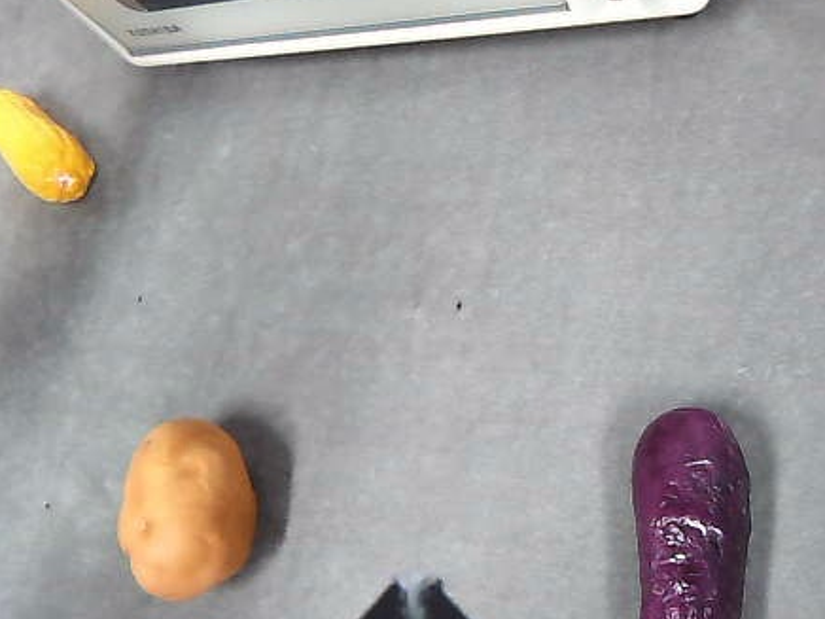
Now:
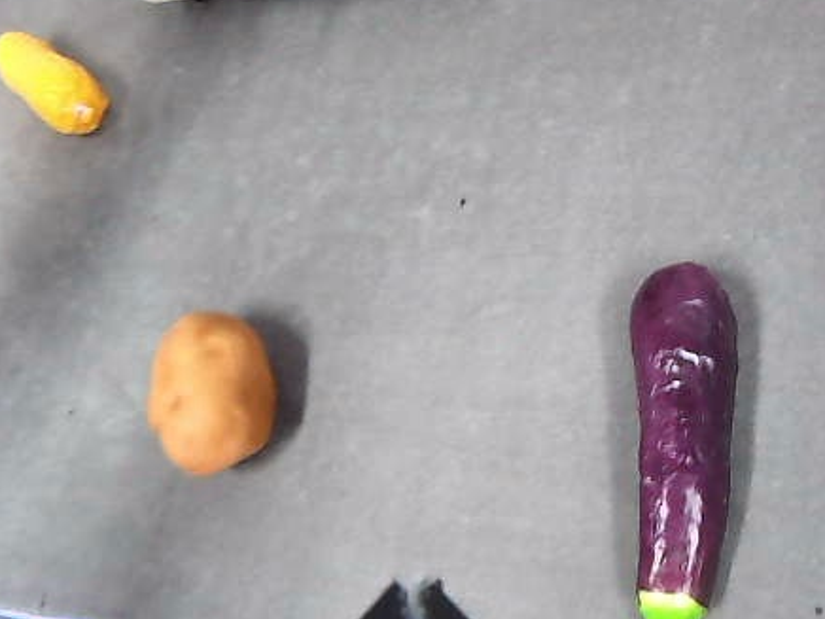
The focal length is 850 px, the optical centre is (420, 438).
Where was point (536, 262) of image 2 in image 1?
[534, 380]
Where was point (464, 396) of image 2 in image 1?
[454, 526]
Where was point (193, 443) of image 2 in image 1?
[164, 572]
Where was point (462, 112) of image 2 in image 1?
[460, 205]
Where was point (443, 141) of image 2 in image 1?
[440, 236]
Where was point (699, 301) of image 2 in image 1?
[707, 462]
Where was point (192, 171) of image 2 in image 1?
[178, 250]
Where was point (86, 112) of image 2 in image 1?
[70, 182]
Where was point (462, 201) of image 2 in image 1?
[459, 305]
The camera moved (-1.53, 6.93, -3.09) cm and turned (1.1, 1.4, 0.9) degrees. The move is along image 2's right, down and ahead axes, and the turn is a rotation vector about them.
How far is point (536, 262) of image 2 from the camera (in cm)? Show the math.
Match in image 1: (534, 380)
Lens distortion: small
With the camera's turn undone = (534, 380) rotated by (-1.1, -1.4, -0.9) degrees = (512, 395)
Parallax in y = 395 - 262 = 133 px
Pixels from centre = 395 - 438 = -43 px
Depth = (focal length · move down - pixels from centre · move ahead) / parallax = (850 · 6.93 - (-43) · (-3.09)) / 133 = (5890.5 - 132.87) / 133 = 5757.63 / 133 = 43.3 cm
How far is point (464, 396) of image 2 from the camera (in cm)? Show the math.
Match in image 1: (454, 526)
Lens distortion: small
With the camera's turn undone = (454, 526) rotated by (-1.1, -1.4, -0.9) degrees = (435, 542)
Parallax in y = 542 - 396 = 146 px
Pixels from centre = 542 - 438 = 104 px
Depth = (focal length · move down - pixels from centre · move ahead) / parallax = (850 · 6.93 - 104 · (-3.09)) / 146 = (5890.5 - (-321.36)) / 146 = 6211.86 / 146 = 42.5 cm
